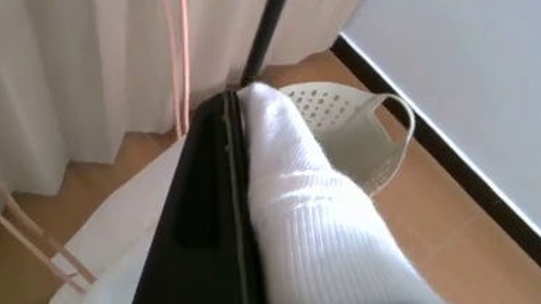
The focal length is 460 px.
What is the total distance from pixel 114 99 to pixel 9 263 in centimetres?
53.8

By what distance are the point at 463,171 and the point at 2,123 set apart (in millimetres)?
1462

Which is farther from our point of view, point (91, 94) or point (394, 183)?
point (394, 183)

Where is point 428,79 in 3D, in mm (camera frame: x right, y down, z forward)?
(525, -247, 1637)

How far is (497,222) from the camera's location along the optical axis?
5.538 ft

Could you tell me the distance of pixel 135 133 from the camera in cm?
149.1

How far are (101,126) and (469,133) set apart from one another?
3.868 ft

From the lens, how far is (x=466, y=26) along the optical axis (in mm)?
1448

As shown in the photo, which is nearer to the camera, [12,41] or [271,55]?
[12,41]

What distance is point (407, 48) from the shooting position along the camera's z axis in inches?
64.53

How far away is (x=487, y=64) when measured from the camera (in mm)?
1458

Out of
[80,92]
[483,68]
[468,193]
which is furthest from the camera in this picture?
[468,193]

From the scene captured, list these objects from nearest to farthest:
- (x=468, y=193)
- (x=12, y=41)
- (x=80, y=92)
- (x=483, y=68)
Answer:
1. (x=12, y=41)
2. (x=80, y=92)
3. (x=483, y=68)
4. (x=468, y=193)

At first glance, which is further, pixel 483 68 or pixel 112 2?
pixel 483 68

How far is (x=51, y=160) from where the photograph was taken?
119.7 centimetres

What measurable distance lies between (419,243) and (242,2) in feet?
3.14

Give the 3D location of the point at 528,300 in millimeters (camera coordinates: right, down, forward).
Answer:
(788, 457, 1571)

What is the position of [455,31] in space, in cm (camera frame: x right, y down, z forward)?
(55.7, -37.1, 148.2)

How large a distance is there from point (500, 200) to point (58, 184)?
1412mm

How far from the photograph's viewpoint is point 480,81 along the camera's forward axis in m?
1.50

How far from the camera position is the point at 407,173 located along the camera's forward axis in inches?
67.01

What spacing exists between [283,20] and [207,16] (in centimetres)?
34.3

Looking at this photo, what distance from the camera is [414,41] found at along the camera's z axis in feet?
5.28
